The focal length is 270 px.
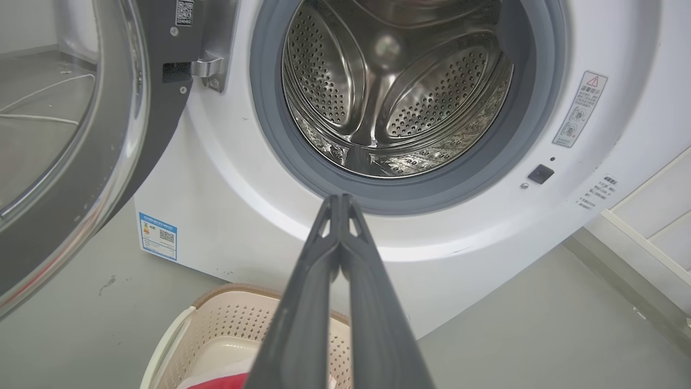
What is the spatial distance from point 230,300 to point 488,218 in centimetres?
41.9

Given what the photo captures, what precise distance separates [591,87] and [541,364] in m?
0.82

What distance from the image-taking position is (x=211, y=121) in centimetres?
35.2

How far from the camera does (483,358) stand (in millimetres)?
679

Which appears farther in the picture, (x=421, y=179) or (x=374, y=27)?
(x=374, y=27)

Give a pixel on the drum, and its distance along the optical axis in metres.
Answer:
(388, 92), 0.680 metres

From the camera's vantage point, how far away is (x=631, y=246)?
1.46 metres

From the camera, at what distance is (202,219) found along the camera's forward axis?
0.44 meters

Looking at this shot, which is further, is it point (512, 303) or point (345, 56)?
point (512, 303)

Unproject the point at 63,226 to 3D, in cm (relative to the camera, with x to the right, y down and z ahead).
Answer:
(-19.4, 2.7, 17.6)

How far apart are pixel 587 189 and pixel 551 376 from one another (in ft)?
2.36

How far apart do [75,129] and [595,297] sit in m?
1.65

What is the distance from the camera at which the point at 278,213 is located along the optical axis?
0.42 meters

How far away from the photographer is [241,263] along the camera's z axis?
1.622 ft

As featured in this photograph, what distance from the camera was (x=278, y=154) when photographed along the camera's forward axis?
1.205 ft

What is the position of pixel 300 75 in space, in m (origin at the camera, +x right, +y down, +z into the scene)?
(-0.114, -0.292, 0.697)

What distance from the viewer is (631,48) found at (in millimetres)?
241

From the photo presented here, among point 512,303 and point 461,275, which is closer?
point 461,275
